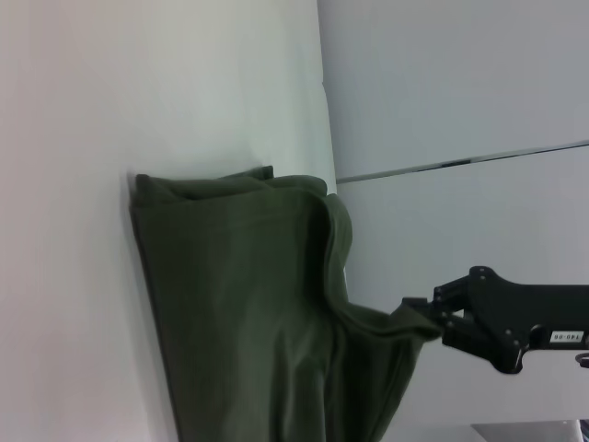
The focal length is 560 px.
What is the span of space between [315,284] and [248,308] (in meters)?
0.07

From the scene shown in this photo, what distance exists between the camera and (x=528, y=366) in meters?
0.79

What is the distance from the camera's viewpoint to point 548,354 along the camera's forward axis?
2.562 ft

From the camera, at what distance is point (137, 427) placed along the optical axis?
0.26 meters

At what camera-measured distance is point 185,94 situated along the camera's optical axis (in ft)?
1.18

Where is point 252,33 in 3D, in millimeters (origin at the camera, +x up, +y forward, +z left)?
(179, 526, 34)

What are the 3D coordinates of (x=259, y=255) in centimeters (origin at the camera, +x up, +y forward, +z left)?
(-1.7, 31.7, 1.7)

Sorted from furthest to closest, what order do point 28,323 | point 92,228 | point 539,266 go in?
point 539,266 > point 92,228 > point 28,323

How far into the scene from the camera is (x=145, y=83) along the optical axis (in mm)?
309

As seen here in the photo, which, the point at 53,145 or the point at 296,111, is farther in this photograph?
the point at 296,111

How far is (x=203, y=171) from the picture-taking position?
0.37 metres

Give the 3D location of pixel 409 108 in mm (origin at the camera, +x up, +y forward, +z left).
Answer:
(178, 856, -185)

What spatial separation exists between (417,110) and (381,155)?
0.09 meters

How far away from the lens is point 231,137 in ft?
1.41

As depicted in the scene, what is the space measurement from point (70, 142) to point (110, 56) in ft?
0.20

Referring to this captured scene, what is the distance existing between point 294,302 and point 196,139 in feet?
0.40

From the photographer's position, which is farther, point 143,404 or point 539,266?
point 539,266

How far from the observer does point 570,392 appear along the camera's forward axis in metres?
0.78

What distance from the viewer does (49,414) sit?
0.675ft

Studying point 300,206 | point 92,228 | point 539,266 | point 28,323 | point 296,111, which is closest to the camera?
point 28,323

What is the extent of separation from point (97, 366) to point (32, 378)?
0.122 feet

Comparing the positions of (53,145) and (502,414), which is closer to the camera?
(53,145)

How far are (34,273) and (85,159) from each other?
6.0cm
